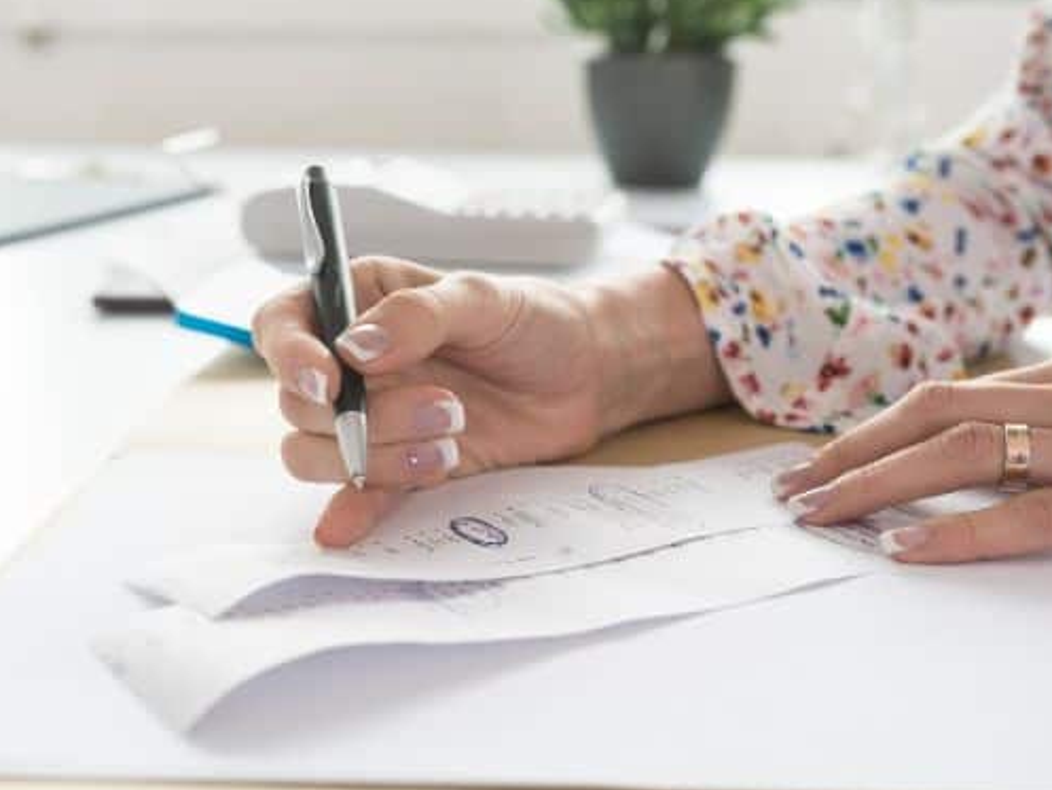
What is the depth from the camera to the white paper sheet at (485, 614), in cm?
57.0
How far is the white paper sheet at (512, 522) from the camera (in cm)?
67.0
